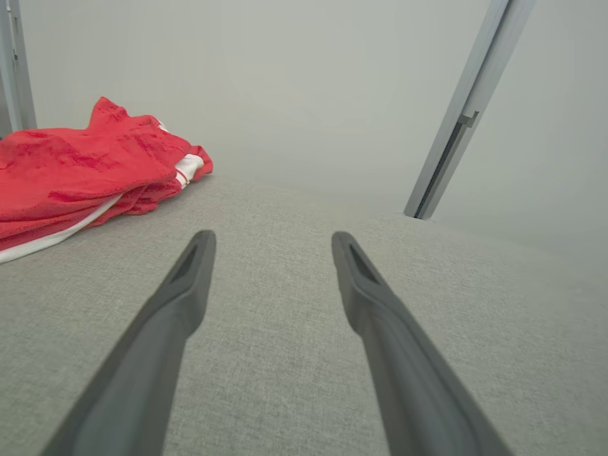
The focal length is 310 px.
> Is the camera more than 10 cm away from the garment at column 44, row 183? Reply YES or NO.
YES
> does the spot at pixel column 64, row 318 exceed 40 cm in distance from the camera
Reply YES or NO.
NO
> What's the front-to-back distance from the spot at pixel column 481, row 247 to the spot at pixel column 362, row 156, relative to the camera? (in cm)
29.6 cm
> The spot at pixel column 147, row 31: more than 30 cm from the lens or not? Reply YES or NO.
YES
